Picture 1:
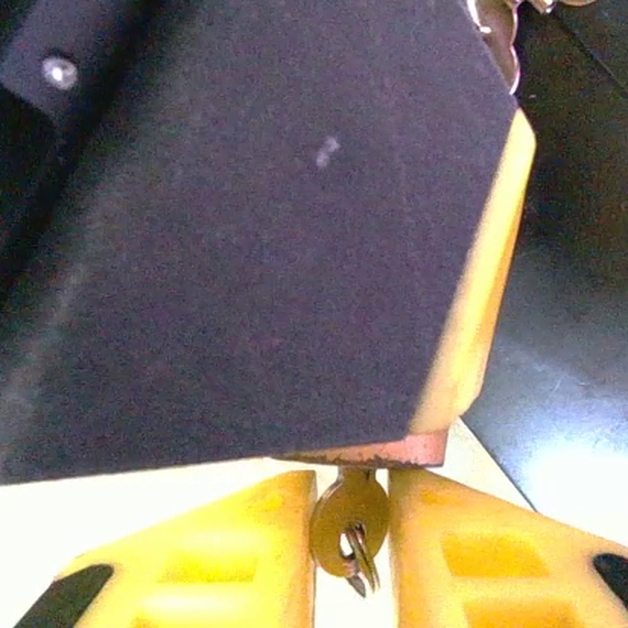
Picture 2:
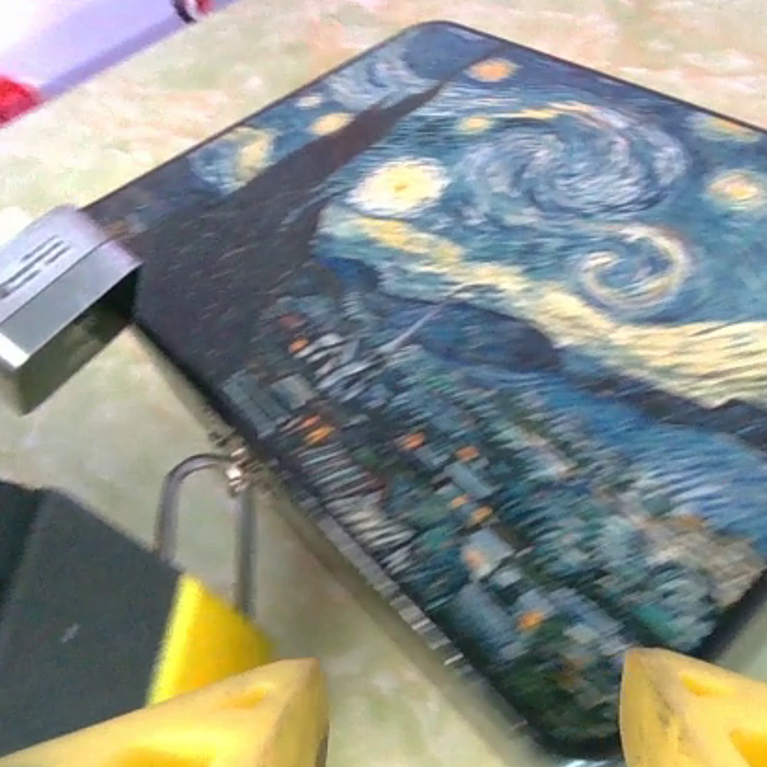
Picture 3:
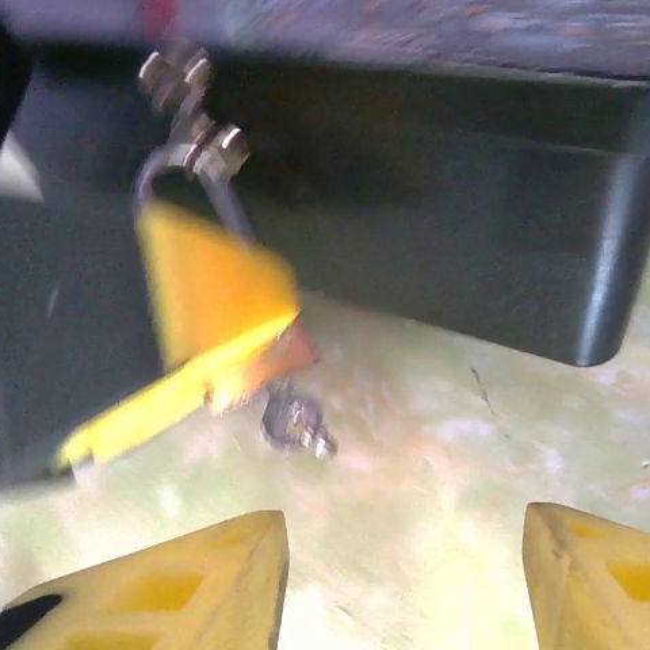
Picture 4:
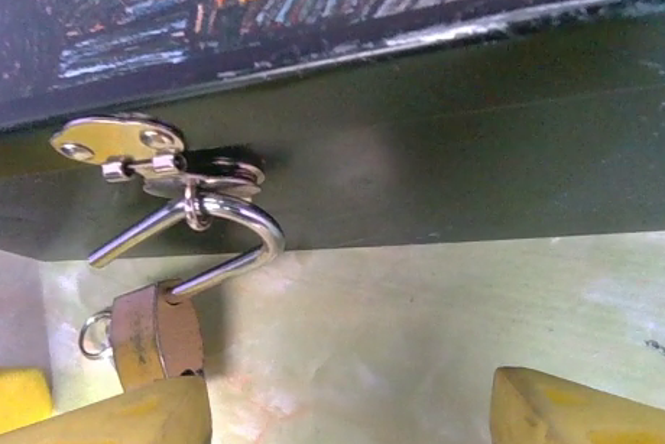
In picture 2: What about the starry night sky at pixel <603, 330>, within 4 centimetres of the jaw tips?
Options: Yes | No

No

